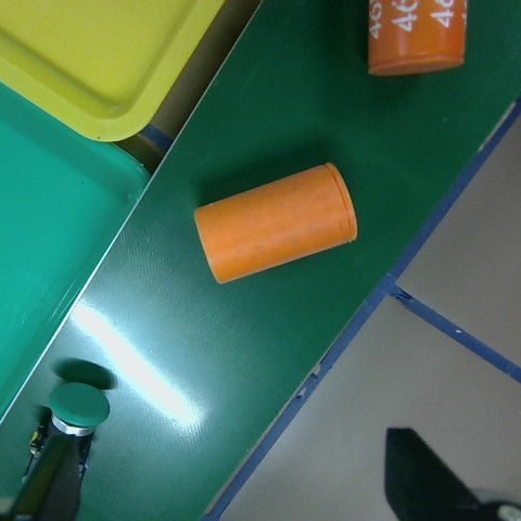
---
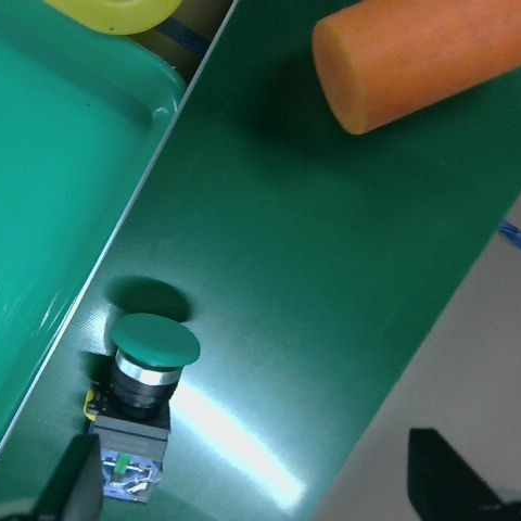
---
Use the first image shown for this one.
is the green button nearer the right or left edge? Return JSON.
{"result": "left"}

